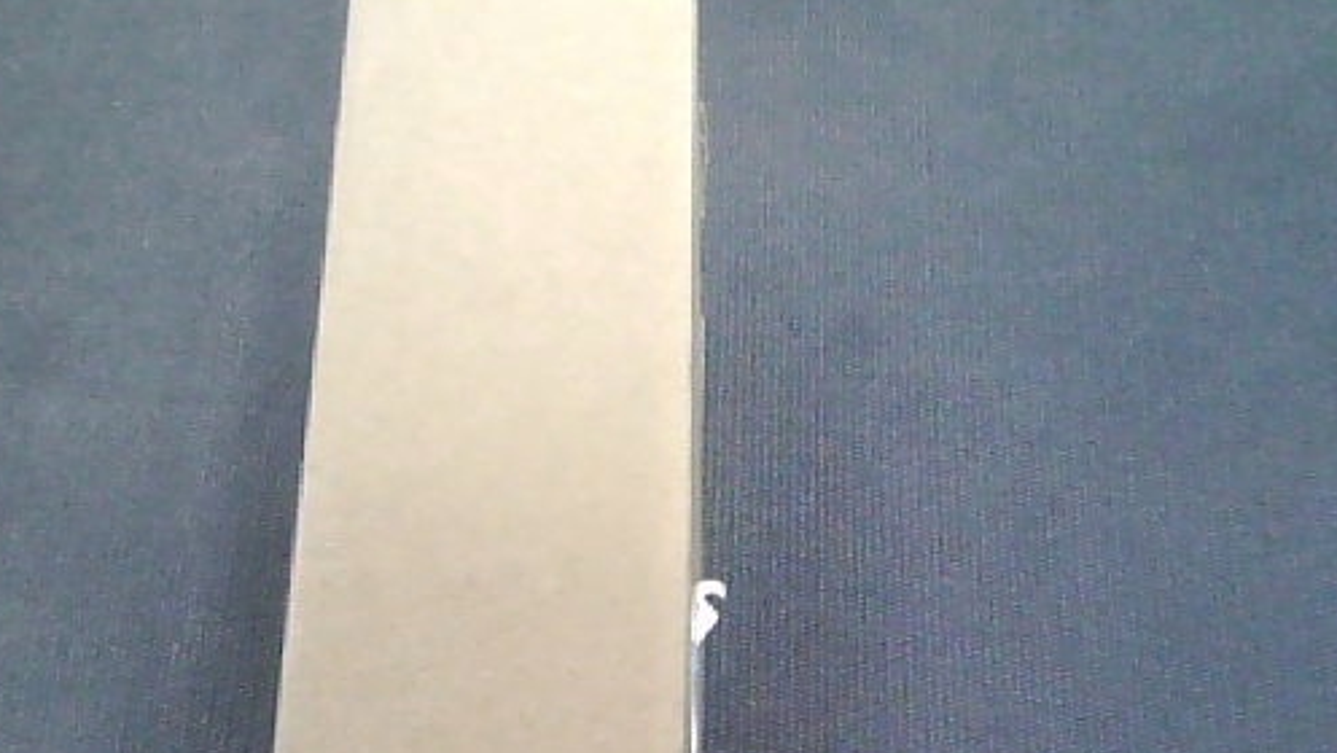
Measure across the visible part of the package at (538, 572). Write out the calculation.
Physical span ≈ 5.3 cm
Endpoints: (294, 571), (689, 574)
Span in the image = √((689 - 294)² + (574 - 571)²) = 395 px
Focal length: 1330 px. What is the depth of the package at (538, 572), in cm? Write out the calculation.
Distance from the camera = focal length × physical span / span in the image = 1330 × 5.3 / 395 = 17.8 cm
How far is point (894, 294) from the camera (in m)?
0.360
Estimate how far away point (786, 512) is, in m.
0.340
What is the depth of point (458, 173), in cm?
20.0
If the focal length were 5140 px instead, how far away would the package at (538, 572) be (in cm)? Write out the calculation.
Distance from the camera = focal length × physical span / span in the image = 5140 × 5.3 / 395 = 69.0 cm
